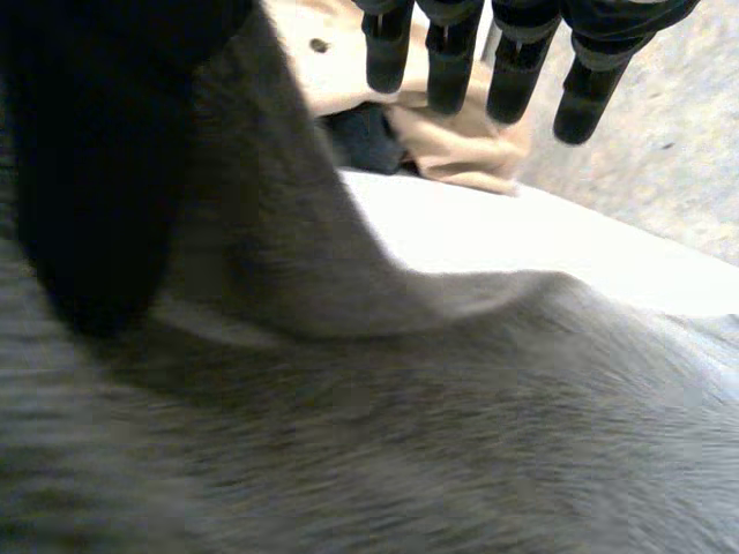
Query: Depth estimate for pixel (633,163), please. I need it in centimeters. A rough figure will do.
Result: 56 cm.
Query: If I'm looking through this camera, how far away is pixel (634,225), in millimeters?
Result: 557 mm.
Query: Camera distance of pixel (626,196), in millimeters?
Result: 567 mm.
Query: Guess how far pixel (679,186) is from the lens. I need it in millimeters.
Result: 514 mm.
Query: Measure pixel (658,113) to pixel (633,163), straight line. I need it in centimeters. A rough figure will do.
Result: 6 cm.
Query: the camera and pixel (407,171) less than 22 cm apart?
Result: No.
